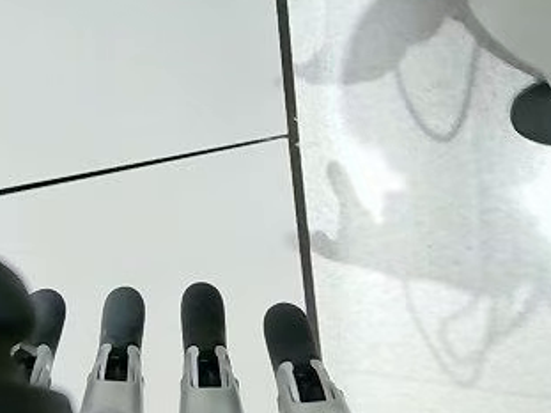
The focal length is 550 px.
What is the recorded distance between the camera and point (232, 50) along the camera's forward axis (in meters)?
0.492

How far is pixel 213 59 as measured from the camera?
462 millimetres

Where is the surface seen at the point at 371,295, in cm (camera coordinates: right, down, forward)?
(10.2, 10.1, 68.9)

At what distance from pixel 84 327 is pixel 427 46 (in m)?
0.463

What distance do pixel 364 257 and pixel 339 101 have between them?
0.179 m

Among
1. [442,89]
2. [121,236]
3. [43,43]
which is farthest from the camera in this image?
[442,89]

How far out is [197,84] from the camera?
1.442 ft

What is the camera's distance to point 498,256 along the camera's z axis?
25.33 inches

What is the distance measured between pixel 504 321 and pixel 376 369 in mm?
143

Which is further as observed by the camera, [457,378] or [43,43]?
[457,378]

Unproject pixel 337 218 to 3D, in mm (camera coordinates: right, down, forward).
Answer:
(67, 14, 682)

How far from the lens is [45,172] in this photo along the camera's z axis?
0.937 ft

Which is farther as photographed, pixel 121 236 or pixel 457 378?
pixel 457 378

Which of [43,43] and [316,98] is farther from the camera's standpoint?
[316,98]

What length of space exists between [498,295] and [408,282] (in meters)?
0.081

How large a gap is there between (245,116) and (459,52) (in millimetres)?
234

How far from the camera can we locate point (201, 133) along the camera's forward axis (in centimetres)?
44.0

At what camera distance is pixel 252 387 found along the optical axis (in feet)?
1.660

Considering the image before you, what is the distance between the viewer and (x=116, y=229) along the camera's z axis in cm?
34.2

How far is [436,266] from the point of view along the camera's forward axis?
0.662 metres

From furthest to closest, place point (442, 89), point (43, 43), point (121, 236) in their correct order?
point (442, 89) → point (121, 236) → point (43, 43)

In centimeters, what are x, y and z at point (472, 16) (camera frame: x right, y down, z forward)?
(17.8, -18.2, 60.3)

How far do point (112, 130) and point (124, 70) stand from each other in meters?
0.044
